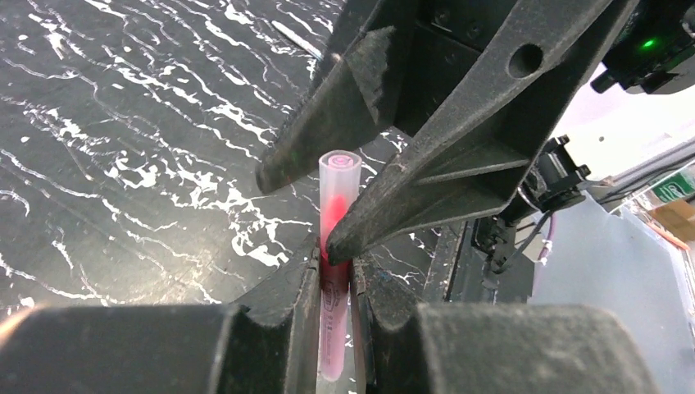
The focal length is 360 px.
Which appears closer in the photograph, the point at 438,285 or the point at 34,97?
the point at 34,97

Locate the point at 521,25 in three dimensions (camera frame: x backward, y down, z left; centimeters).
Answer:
(-9.4, -4.7, -4.9)

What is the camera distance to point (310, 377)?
0.090 metres

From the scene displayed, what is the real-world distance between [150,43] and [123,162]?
0.572ft

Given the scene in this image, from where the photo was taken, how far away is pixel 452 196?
0.137 m

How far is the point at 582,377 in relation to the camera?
30 mm

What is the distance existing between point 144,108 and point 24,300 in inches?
8.26

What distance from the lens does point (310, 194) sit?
417 millimetres

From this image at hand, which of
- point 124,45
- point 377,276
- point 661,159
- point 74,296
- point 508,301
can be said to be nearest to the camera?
point 377,276

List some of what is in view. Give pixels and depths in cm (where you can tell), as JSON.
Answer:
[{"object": "pale see-through pen cap", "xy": [339, 176]}, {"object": "pink pen", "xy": [334, 328], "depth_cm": 14.6}]

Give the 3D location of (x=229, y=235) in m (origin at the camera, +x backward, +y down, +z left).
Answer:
(-0.350, 0.035, 0.110)

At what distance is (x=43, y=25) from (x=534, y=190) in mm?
604

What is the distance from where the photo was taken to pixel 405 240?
450 millimetres

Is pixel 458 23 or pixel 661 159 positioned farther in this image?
pixel 661 159

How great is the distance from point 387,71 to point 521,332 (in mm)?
131

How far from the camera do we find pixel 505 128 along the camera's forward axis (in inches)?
5.04

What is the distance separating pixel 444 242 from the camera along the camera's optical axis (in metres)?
0.480

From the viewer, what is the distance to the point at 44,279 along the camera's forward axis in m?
0.267
